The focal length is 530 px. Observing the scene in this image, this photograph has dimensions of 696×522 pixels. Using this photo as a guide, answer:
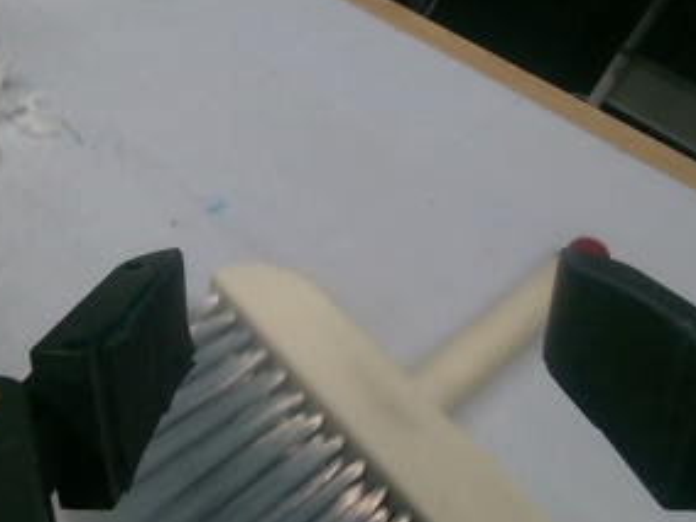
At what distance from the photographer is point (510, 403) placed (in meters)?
0.214

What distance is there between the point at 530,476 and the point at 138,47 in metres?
0.319

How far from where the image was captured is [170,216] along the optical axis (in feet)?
0.774

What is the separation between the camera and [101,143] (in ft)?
0.848

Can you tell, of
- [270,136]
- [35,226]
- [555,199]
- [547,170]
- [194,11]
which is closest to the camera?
[35,226]

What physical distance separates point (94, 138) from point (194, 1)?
0.614ft

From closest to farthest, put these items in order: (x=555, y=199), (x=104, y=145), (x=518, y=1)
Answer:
1. (x=104, y=145)
2. (x=555, y=199)
3. (x=518, y=1)

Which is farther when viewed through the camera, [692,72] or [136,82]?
[692,72]

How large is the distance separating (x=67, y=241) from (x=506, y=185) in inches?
9.39

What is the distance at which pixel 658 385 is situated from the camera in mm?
78

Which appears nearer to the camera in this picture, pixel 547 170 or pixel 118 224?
pixel 118 224

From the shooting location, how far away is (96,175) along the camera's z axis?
0.796 feet

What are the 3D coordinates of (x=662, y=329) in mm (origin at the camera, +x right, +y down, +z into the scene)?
(45, 10, 77)

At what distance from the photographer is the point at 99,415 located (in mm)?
67

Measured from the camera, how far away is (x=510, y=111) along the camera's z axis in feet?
1.283

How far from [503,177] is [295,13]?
219mm

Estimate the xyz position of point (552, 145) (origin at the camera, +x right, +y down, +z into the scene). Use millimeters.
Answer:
(139, -78, 369)

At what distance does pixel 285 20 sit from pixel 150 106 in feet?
0.541

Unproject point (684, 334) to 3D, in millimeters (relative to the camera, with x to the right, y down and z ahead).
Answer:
(46, 10, 74)

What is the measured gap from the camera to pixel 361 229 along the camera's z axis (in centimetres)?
26.3

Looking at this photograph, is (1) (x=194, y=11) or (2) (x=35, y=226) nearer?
(2) (x=35, y=226)

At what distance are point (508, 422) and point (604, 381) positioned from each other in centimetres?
12.8

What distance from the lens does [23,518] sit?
0.157 feet
